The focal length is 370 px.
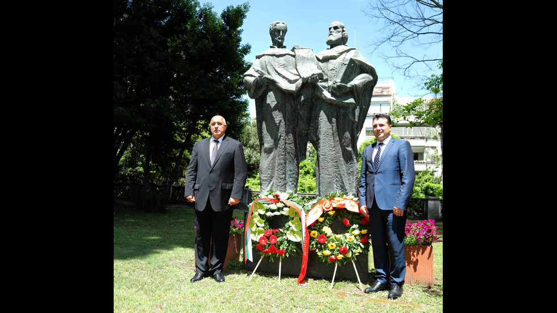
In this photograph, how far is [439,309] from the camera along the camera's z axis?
358cm

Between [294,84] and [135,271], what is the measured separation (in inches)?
127

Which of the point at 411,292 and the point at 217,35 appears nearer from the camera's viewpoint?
the point at 411,292

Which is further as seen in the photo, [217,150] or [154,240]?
[154,240]

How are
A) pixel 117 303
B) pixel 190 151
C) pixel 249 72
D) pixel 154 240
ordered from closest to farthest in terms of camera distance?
pixel 117 303, pixel 249 72, pixel 154 240, pixel 190 151

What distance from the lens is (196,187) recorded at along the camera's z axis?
4539 mm

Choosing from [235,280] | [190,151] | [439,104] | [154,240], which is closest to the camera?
[235,280]

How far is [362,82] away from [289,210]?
6.43 ft

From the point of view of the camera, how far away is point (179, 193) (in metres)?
16.3

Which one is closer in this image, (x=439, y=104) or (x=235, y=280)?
(x=235, y=280)

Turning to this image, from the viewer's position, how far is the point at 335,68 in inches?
199

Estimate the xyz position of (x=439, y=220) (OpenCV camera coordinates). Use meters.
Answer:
(5.43, 2.14, 12.52)

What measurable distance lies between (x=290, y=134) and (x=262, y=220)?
4.29 ft

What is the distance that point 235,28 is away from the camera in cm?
1296

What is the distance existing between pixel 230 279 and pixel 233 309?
1.02 metres

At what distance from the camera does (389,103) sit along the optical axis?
134ft

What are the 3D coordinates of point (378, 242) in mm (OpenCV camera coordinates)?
(1104, 950, 4117)

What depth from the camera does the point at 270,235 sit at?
15.2ft

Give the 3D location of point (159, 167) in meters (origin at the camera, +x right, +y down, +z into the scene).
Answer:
(-4.99, 0.45, 15.59)

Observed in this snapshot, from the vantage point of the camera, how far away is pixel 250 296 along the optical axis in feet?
12.7

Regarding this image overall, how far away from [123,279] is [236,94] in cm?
926

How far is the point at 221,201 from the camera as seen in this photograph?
445cm

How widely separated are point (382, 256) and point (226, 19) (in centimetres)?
1092
